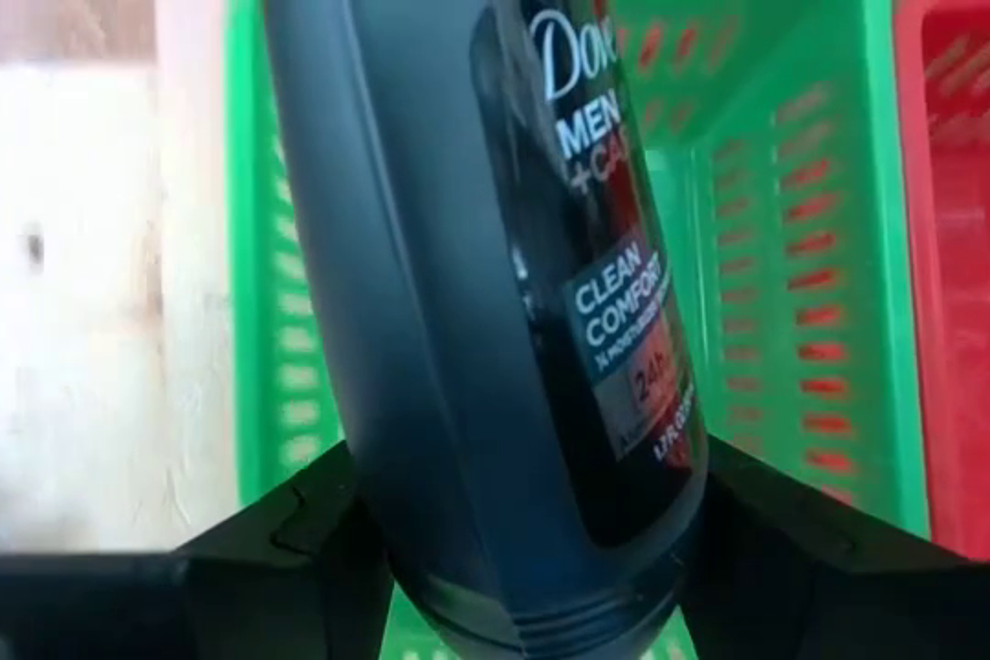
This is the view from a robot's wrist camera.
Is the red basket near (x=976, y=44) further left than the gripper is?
no
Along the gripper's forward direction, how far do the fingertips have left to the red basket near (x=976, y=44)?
0.028 meters
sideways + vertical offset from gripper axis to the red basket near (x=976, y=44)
right: 0.085 meters, up: 0.068 meters
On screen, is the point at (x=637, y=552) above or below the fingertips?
below
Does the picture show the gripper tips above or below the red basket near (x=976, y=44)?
below
